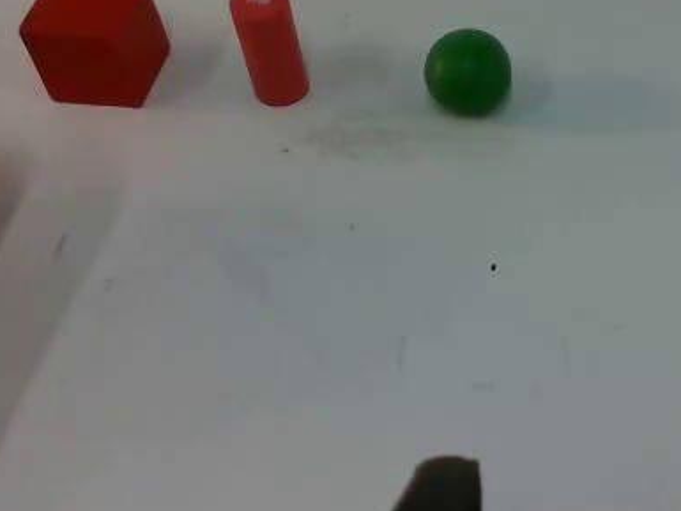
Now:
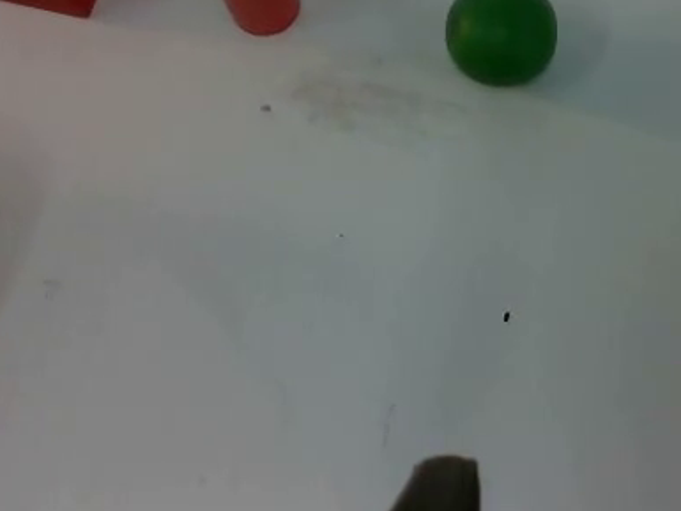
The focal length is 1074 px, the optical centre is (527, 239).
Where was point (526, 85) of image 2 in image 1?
[492, 117]
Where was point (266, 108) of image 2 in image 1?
[286, 150]
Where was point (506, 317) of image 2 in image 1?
[491, 268]
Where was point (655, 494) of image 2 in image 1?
[635, 375]
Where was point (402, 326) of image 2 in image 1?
[407, 281]
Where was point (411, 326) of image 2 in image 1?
[415, 280]
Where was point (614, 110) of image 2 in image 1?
[564, 126]
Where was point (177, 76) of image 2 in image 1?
[213, 138]
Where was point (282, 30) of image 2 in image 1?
[295, 102]
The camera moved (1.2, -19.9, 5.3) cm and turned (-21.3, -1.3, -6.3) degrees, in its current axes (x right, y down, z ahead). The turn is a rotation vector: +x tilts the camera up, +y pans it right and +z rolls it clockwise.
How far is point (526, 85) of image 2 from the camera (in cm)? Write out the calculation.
In image 1: (492, 117)
Lens distortion: small
Corrected for the turn = (492, 117) rotated by (21.3, 1.3, 6.3) degrees = (553, -328)
Parallax in y = -328 - 85 = -413 px
Pixels from centre = -328 - 239 = -567 px
Depth = (focal length × move down - pixels from centre × move ahead) / parallax = (1074 × (-19.9) - (-567) × 5.3) / (-413) = (-21372.6 - (-3005.1)) / (-413) = -18367.5 / (-413) = 44.5 cm
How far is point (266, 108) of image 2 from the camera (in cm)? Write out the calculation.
In image 1: (286, 150)
Lens distortion: small
Corrected for the turn = (286, 150) rotated by (21.3, 1.3, 6.3) degrees = (322, -312)
Parallax in y = -312 - 108 = -420 px
Pixels from centre = -312 - 239 = -551 px
Depth = (focal length × move down - pixels from centre × move ahead) / parallax = (1074 × (-19.9) - (-551) × 5.3) / (-420) = (-21372.6 - (-2920.3)) / (-420) = -18452.3 / (-420) = 43.9 cm
